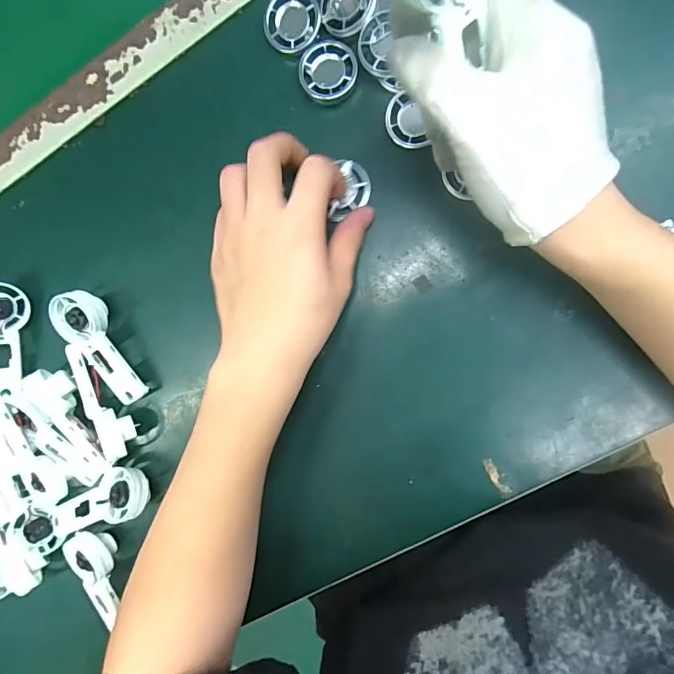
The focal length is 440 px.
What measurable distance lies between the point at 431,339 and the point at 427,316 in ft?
0.054

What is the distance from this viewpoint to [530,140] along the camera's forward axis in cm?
19.5

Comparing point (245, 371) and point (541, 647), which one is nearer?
point (245, 371)

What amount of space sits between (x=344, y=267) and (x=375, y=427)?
11.7 cm

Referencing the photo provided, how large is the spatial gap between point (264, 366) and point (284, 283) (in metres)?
0.049

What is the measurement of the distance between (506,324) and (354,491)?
0.534 ft

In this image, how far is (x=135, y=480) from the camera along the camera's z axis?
337 millimetres

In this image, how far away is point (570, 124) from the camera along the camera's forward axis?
0.194 metres

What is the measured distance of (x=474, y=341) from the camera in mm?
311

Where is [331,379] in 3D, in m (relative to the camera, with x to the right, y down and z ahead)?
(-0.004, 0.031, 0.323)

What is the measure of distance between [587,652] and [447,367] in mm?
198

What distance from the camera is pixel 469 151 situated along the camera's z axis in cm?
19.3

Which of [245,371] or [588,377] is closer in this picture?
[245,371]

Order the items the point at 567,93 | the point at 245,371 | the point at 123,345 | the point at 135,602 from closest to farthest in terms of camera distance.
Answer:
1. the point at 567,93
2. the point at 245,371
3. the point at 135,602
4. the point at 123,345

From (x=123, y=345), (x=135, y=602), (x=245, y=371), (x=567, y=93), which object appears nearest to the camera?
(x=567, y=93)

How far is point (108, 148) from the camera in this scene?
1.128ft

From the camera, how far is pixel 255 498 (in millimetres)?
294

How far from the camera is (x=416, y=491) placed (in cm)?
32.0

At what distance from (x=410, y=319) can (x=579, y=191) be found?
13.7 cm

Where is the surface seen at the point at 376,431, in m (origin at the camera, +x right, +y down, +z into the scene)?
(0.029, 0.068, 0.320)

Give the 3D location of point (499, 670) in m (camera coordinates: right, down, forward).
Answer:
(0.109, 0.224, 0.298)

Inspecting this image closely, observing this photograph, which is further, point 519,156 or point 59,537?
point 59,537

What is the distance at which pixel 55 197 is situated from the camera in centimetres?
35.5
